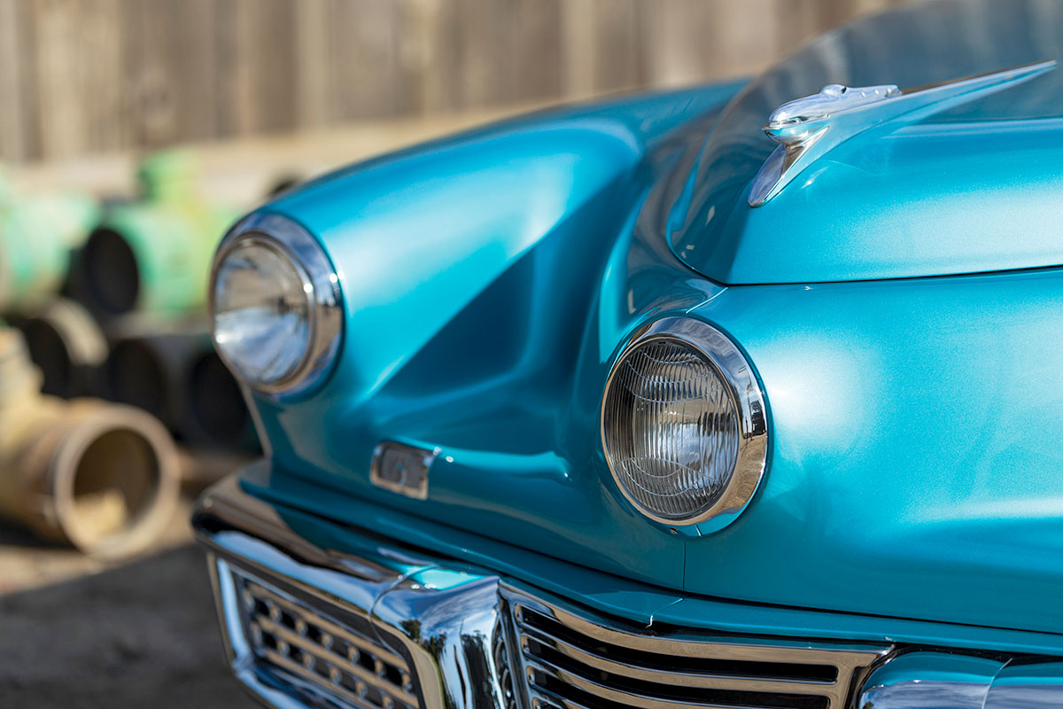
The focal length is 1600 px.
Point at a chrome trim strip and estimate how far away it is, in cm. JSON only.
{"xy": [671, 674], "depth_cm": 138.3}
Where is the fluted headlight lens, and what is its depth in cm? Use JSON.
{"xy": [682, 424], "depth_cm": 134.4}
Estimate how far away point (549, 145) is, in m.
1.83
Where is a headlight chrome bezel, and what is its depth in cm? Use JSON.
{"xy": [740, 398], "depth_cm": 130.2}
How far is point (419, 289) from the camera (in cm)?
173.6
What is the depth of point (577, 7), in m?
4.40
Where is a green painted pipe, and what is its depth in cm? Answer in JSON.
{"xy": [152, 245], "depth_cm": 331.1}
